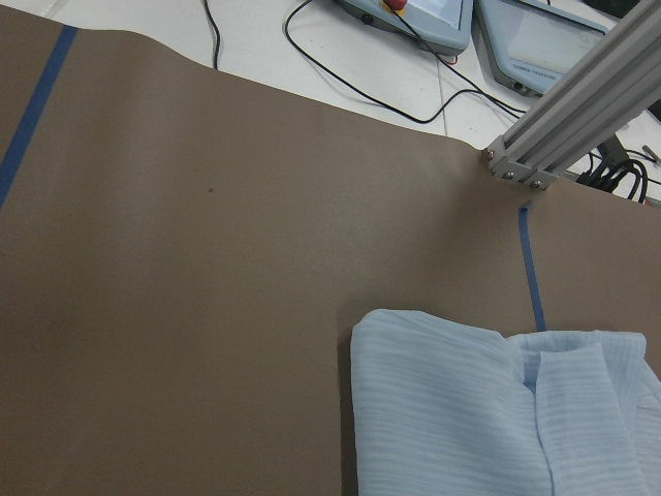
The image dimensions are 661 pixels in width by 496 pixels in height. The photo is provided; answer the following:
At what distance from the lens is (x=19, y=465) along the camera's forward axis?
0.229 metres

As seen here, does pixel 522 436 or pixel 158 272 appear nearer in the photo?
pixel 158 272

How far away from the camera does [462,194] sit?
1.403ft

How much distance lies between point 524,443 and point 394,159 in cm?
24.1

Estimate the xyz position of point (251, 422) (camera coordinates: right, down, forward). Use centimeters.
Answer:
(-4.6, 9.9, 27.7)

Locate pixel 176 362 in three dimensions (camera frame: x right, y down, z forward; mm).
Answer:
(-89, 64, 277)

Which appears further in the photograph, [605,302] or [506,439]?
[605,302]

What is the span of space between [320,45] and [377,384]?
0.470 m

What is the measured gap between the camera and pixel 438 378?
0.320m

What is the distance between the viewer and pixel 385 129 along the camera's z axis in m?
0.431

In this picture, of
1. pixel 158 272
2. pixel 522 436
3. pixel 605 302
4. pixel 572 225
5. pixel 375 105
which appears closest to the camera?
pixel 158 272

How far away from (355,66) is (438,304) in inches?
15.09

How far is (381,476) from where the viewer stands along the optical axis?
11.30 inches

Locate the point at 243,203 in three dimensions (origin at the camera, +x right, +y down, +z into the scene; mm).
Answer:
(-62, -34, 342)

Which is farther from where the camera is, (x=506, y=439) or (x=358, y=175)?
(x=358, y=175)

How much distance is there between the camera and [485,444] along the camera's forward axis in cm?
31.3

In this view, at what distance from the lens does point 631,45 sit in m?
0.331

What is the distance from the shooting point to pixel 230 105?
0.378 m

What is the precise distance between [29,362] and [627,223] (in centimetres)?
53.7

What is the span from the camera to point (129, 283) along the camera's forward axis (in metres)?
0.287

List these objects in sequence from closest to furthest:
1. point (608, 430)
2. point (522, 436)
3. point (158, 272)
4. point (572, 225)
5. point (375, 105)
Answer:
point (158, 272) → point (522, 436) → point (608, 430) → point (572, 225) → point (375, 105)

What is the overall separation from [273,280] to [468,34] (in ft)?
1.845

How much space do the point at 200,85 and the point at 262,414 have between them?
253 mm
